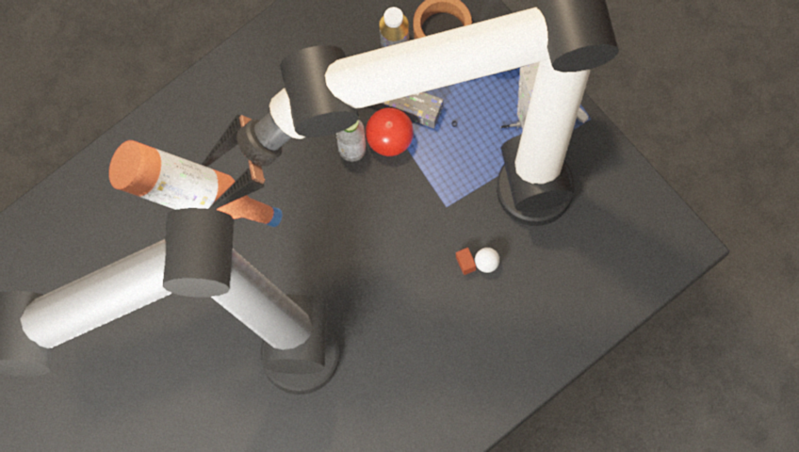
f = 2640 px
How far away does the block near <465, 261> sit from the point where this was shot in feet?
14.3
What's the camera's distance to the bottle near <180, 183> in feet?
13.1
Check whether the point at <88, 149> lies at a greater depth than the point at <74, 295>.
Yes
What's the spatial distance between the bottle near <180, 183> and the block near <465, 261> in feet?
1.9
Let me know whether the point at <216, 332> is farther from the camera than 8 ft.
Yes
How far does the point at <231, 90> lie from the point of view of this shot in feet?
14.7
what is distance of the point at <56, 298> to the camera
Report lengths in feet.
12.7
